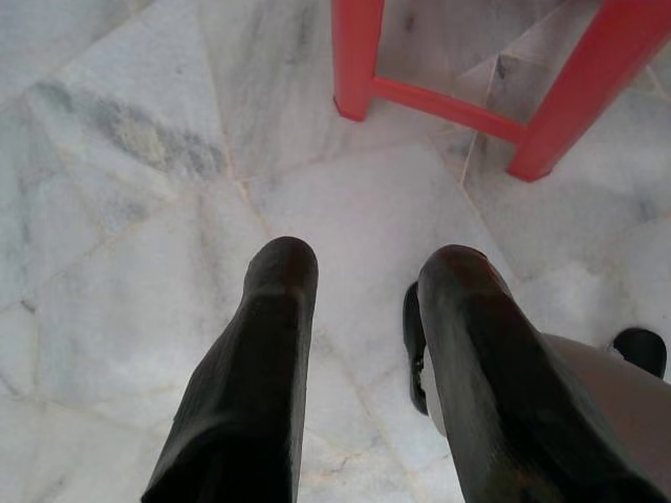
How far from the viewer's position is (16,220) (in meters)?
0.76

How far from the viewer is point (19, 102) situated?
77.0 cm

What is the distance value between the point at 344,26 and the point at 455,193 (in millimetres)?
304

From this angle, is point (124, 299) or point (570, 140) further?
point (124, 299)

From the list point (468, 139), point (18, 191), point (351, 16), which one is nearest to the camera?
point (351, 16)

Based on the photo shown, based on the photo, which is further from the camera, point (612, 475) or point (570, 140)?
point (570, 140)

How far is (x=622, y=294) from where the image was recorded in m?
0.63

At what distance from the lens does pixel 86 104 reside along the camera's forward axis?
748 mm

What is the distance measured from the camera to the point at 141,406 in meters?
0.72

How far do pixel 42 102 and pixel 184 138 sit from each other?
28.9 centimetres

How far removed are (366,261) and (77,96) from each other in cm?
59.5

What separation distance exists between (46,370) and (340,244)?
0.57 meters

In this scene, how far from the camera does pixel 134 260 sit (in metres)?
0.72

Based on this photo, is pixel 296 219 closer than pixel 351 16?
No

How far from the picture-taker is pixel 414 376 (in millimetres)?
652

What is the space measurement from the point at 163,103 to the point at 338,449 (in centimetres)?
64.5

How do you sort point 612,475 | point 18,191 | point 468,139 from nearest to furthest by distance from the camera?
1. point 612,475
2. point 468,139
3. point 18,191

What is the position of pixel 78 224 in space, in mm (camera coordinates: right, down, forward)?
(-460, -50, 743)

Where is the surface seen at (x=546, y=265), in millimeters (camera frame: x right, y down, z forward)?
(313, 19, 639)

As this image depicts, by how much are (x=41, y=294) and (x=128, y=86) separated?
40.1 cm

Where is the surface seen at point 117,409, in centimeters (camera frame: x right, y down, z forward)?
(-37.9, 26.7, 72.3)

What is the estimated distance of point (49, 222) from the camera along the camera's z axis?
29.62 inches

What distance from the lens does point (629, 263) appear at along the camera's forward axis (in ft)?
2.06
